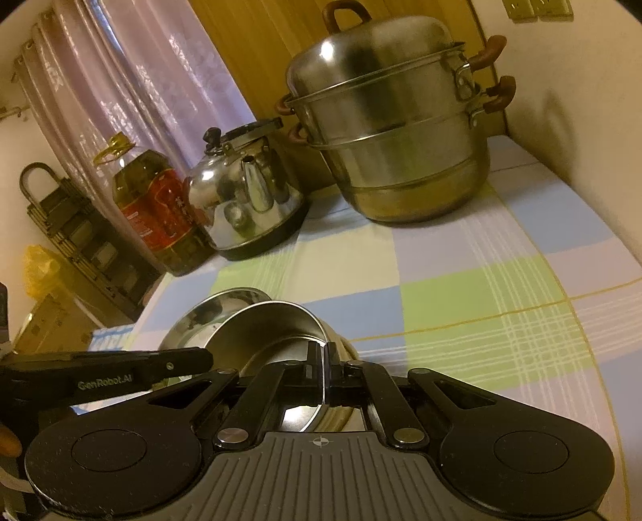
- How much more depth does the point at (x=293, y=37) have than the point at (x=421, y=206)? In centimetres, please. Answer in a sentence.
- How much farther the point at (x=293, y=37) is than the point at (x=421, y=206) from the camera: 6.1 cm.
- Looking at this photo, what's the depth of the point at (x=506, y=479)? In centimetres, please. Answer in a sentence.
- The estimated depth of the point at (x=506, y=479) from the camera is 3.8 cm.
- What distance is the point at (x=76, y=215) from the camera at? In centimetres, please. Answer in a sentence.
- From where the picture was taken, the point at (x=76, y=215) is about 172.5 cm away.
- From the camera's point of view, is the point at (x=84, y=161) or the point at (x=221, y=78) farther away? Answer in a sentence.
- As for the point at (x=221, y=78) and the point at (x=84, y=161), the farther away is the point at (x=84, y=161).
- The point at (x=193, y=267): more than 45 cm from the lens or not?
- Yes
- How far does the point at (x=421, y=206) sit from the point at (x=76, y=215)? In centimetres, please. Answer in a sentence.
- Measured in 3D, the distance from the point at (x=76, y=215) to the point at (x=421, y=206) is 243.2 cm.
